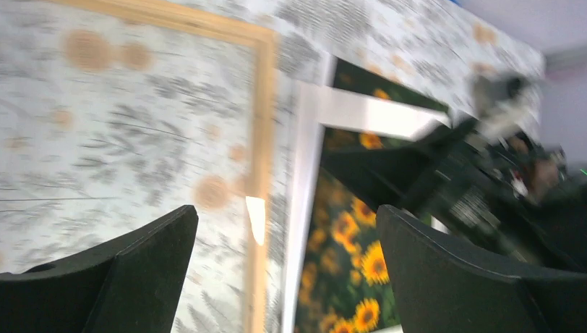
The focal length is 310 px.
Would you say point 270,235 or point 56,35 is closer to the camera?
point 56,35

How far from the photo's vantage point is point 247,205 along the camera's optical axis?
36.9 cm

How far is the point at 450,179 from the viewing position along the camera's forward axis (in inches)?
9.60

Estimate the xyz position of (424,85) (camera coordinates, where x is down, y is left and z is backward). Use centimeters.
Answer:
(-13.6, -21.9, -51.7)

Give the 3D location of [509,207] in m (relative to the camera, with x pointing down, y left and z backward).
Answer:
(0.033, -0.173, -0.247)

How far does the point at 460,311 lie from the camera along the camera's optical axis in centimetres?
7.8

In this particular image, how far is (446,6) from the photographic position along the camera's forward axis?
542 millimetres

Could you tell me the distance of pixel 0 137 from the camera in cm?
26.1

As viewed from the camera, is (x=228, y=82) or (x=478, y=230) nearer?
(x=478, y=230)

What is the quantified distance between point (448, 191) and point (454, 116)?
36.2 cm

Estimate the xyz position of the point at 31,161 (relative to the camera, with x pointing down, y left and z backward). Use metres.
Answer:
(-0.005, 0.231, -0.270)

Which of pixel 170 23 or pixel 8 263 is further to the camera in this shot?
pixel 170 23

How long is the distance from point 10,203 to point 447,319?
13.31 inches

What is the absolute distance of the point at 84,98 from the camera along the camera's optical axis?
28.9 centimetres

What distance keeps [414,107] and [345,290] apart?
0.997ft

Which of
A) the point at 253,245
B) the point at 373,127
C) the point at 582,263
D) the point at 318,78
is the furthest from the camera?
the point at 373,127

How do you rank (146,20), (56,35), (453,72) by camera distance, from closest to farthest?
(56,35) < (146,20) < (453,72)

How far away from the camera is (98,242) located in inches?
11.65

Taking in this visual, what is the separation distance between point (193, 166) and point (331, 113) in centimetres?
19.5

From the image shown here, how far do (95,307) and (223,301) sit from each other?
311mm

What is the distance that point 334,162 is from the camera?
0.879ft

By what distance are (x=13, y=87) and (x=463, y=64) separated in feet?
2.10

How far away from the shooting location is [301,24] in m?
0.40
